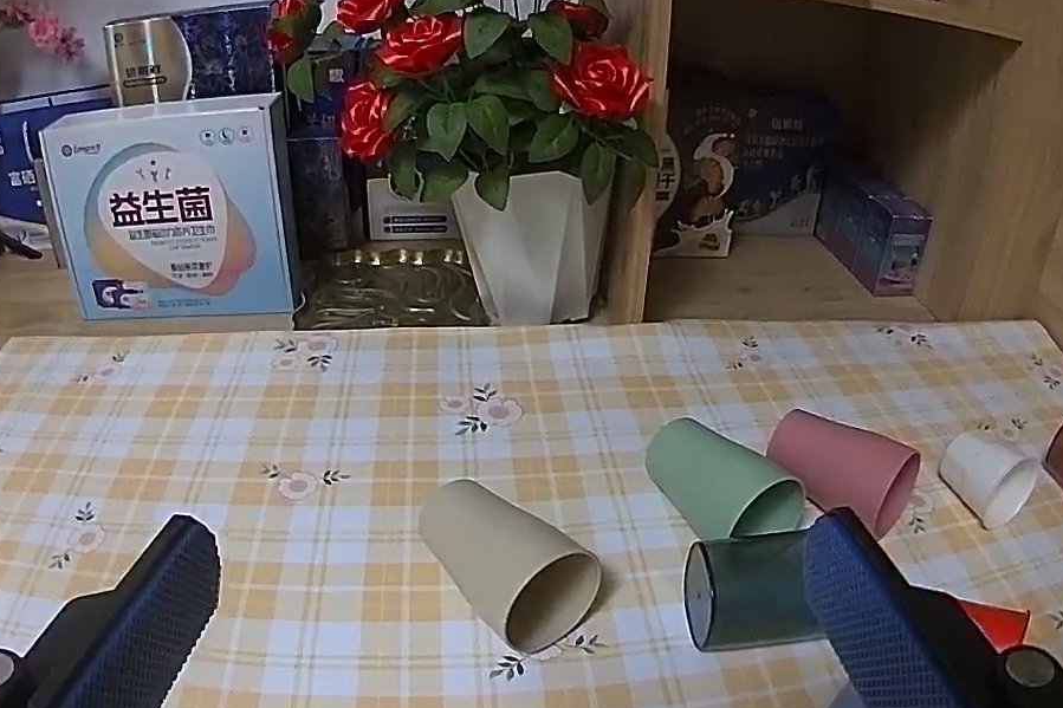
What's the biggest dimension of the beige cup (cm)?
12.2
